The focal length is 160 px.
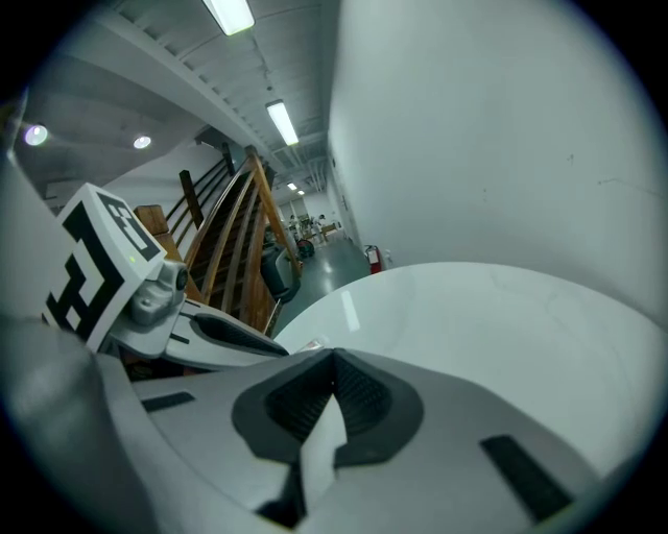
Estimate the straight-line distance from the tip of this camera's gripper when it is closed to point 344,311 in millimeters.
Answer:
209

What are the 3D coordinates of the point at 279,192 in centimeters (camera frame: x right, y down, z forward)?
(-155.1, -208.1, 394.4)

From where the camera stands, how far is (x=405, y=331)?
21.7 cm

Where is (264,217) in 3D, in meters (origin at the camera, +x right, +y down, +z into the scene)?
(-1.067, -0.762, 2.187)

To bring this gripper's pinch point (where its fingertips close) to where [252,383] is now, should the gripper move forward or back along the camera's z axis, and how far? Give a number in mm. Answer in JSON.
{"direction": "back", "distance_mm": 47}

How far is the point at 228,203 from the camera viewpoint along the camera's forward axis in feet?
7.555

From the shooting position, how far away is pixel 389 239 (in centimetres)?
125.7

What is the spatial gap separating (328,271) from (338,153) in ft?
5.941

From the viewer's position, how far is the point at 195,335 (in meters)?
0.079

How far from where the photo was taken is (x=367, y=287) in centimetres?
36.3

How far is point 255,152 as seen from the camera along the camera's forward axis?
1.941 metres

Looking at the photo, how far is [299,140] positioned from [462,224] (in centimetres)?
291.2

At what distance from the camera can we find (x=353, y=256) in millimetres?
2919

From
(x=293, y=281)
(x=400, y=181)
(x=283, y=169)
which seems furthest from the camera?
(x=283, y=169)

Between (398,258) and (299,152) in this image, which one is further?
(299,152)

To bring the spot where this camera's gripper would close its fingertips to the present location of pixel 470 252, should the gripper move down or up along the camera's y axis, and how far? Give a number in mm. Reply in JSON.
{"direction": "up", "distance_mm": 106}

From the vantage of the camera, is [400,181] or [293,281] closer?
[400,181]

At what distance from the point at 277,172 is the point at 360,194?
2935 millimetres

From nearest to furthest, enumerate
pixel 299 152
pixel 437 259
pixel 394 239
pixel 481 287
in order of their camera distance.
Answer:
1. pixel 481 287
2. pixel 437 259
3. pixel 394 239
4. pixel 299 152

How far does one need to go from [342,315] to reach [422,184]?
65.2cm

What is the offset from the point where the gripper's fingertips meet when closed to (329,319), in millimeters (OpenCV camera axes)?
(-6, 49, 197)

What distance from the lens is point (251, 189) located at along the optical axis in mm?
1964

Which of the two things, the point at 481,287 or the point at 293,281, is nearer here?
the point at 481,287

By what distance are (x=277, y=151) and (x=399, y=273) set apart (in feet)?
10.876

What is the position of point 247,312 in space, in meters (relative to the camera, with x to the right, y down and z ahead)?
(-0.767, 0.385, 1.248)

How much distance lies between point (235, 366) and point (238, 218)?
2.276 meters

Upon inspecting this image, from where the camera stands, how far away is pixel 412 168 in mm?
605
